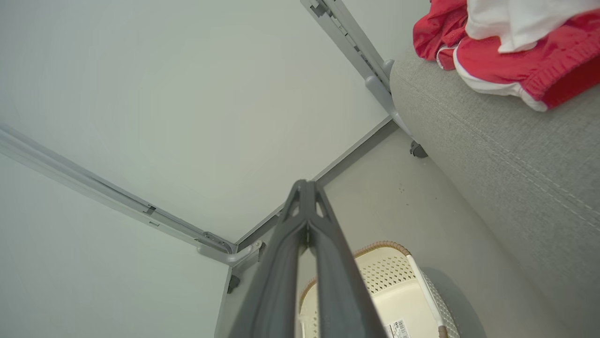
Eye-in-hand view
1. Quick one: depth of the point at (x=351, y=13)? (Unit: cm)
62.8 cm
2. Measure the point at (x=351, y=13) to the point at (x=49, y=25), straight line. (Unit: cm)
84.0 cm
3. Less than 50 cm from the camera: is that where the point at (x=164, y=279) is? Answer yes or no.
no
